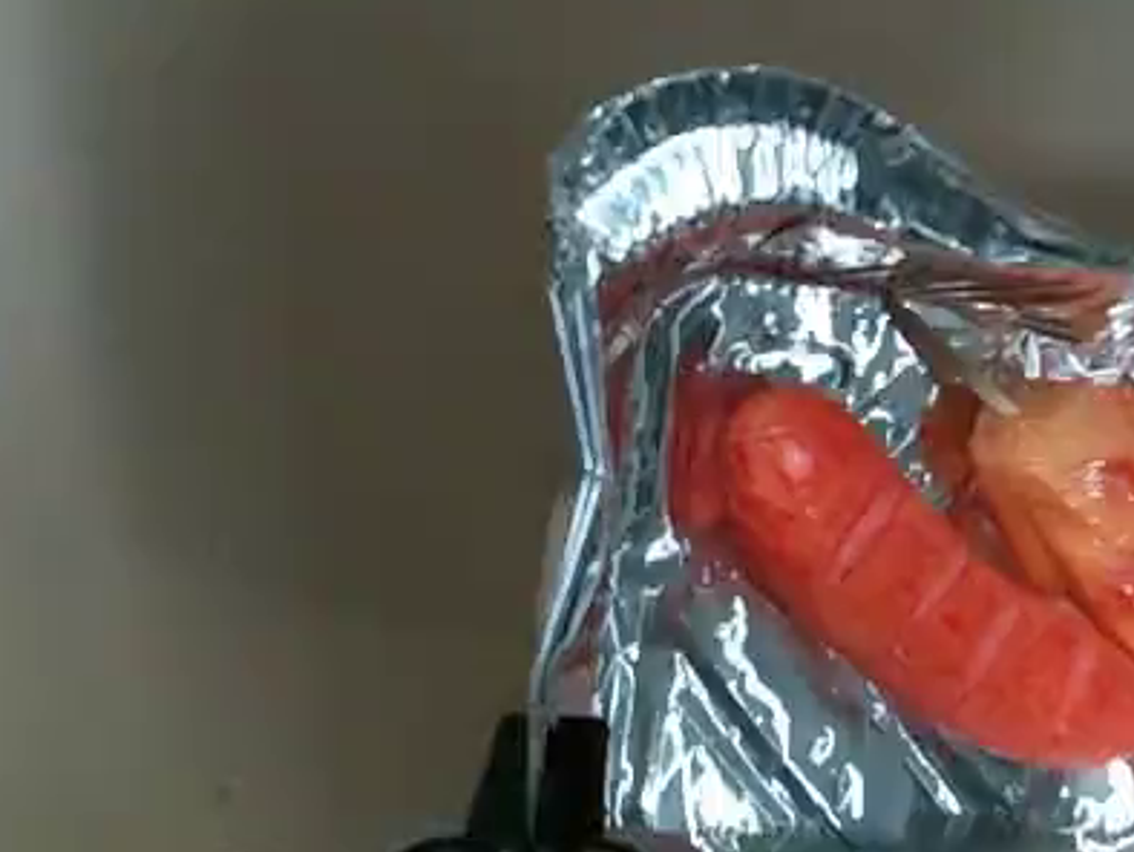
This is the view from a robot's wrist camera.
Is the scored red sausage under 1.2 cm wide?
No
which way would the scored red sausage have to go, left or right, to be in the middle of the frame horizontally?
left
